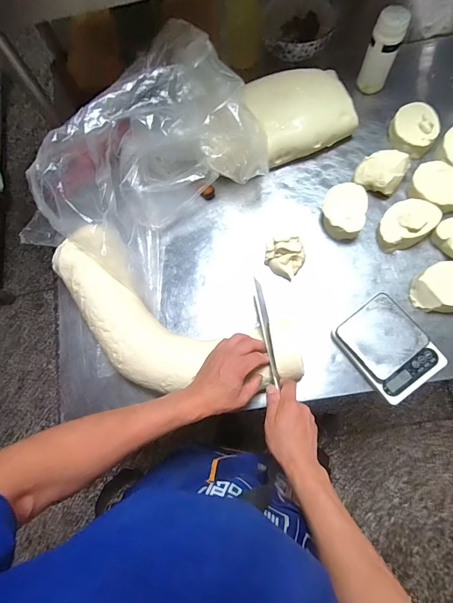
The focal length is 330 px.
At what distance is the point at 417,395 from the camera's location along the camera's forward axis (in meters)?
1.398

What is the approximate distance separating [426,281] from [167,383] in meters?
0.520

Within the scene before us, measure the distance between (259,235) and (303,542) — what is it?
55.6 centimetres

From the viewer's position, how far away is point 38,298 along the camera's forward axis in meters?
1.681

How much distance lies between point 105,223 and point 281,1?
2.449 feet

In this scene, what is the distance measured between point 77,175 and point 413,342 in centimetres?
74.2

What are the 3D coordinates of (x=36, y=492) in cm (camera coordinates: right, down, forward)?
(-19.3, 19.5, 33.5)

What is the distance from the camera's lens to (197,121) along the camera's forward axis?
2.101 feet

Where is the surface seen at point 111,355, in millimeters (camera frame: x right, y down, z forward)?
(-214, 101, 611)

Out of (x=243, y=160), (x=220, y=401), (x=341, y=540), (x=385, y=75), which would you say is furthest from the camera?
(x=385, y=75)

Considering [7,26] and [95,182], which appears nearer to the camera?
[95,182]

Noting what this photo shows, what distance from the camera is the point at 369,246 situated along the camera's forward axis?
701mm

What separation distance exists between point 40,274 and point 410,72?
1.750 meters

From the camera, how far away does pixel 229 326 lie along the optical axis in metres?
0.693

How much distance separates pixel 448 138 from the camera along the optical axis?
2.340 ft

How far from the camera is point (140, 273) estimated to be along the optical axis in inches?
27.35

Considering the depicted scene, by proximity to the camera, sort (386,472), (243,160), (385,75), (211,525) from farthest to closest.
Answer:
(386,472), (385,75), (243,160), (211,525)

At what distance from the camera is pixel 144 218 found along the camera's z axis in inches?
28.94

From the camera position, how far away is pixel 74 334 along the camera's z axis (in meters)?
0.712

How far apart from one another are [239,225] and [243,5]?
24.45 inches

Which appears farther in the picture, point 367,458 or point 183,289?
point 367,458

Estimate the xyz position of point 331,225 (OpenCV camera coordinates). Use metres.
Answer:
(0.213, -0.155, 0.668)

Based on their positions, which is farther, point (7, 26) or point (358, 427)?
point (358, 427)
